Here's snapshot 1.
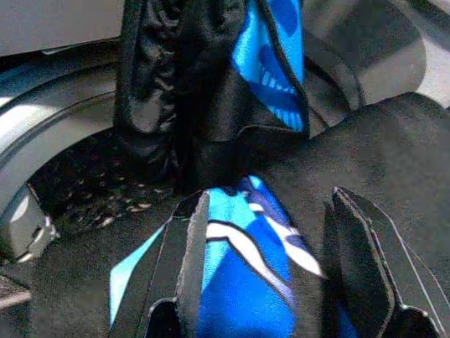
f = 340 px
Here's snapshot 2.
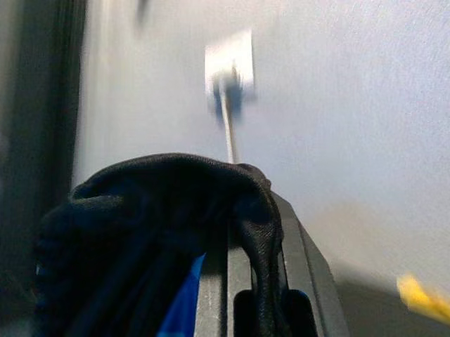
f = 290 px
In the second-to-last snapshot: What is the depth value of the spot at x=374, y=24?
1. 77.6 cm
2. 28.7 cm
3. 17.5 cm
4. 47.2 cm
2.
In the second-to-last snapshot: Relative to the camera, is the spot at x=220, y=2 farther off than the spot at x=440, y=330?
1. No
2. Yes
2.
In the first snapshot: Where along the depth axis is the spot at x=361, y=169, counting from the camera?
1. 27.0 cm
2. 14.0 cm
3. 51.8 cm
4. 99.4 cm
2.
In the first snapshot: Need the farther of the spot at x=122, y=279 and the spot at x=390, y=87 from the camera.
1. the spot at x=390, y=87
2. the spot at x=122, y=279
1.
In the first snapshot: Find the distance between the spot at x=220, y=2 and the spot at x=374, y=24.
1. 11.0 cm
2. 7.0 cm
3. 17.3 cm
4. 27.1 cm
3.
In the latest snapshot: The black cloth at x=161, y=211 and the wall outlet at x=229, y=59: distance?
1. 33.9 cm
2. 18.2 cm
1.
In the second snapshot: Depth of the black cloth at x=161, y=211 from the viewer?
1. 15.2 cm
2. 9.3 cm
2.
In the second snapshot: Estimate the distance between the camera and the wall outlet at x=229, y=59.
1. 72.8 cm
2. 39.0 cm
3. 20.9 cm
2.
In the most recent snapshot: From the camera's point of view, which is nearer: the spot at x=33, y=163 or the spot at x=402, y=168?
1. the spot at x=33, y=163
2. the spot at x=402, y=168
2.
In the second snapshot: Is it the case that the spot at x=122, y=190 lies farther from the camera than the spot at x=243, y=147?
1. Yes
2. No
2.
